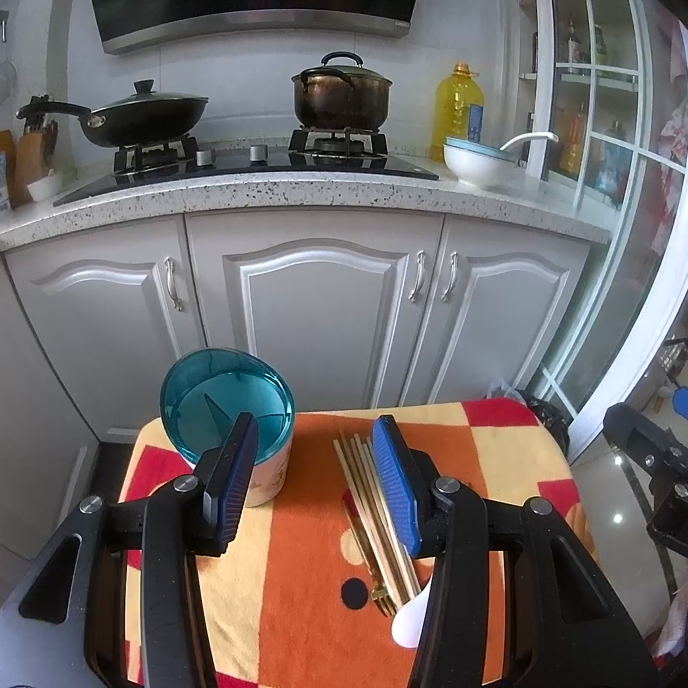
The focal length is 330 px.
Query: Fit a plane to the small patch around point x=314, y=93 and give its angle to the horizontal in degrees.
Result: 71
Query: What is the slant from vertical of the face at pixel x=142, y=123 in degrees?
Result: 36
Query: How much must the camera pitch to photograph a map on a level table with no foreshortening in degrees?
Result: 51
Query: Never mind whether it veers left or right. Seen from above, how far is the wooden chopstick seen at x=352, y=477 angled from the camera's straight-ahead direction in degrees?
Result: 21
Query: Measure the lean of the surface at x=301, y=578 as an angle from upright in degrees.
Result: 90
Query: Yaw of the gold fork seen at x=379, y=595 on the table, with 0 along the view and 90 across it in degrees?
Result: 23
